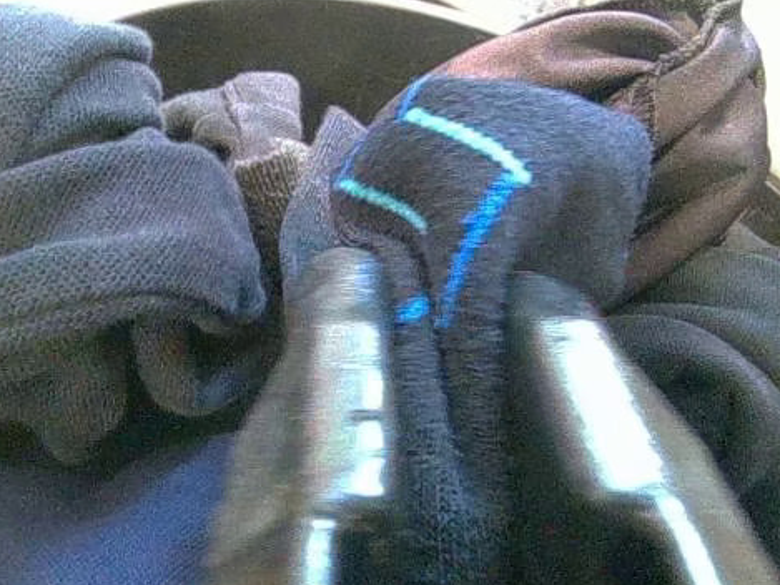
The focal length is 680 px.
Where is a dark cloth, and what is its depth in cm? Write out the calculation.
Location: (672, 62)
Opposite edges: (568, 10), (739, 211)
Span in pixels = √((739 - 568)² + (211 - 10)²) = 264 px
Physical span ≈ 6.9 cm
Depth = focal length × physical span / span in pixels = 680 × 6.9 / 264 = 17.8 cm
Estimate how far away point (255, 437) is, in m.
0.07
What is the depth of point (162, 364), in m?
0.10
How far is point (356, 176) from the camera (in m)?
0.10
